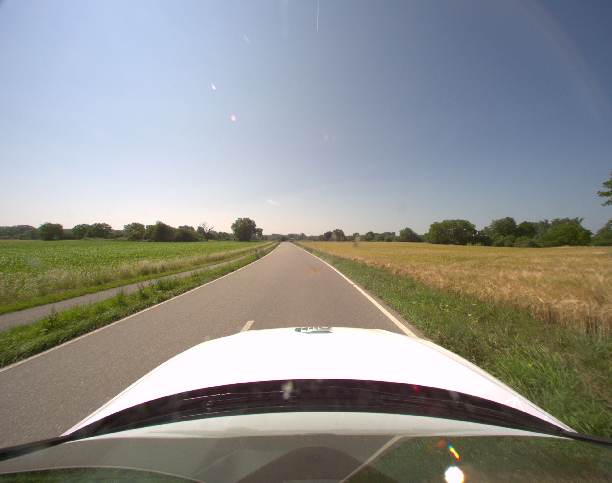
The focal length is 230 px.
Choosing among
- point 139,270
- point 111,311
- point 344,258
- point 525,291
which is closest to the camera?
point 525,291

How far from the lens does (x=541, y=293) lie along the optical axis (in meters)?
4.31

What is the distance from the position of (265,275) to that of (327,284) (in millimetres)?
3926

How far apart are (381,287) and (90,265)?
26.4m

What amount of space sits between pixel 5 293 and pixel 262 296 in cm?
804

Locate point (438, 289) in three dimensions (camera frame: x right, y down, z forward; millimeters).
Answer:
(3969, 1498, 7105)

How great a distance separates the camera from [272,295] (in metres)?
6.99

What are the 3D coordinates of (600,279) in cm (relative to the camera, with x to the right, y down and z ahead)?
(815, 108, 644)

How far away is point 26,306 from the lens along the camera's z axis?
6.48 meters

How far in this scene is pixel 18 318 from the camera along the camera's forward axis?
5.59 metres

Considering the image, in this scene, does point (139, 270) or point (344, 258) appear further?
point (344, 258)

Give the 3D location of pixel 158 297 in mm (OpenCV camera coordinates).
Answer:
(-4327, 1618, 6544)

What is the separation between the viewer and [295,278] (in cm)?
991

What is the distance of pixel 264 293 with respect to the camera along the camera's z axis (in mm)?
7022

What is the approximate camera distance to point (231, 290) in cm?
767

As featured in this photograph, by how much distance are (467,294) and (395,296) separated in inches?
71.8

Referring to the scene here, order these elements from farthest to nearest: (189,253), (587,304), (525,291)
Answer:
(189,253) → (525,291) → (587,304)

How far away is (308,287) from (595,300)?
6202mm

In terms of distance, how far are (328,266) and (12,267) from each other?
83.5 feet

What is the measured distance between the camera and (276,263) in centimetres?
1722

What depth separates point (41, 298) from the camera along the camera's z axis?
7.31 metres

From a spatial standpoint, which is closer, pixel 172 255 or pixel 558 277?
pixel 558 277
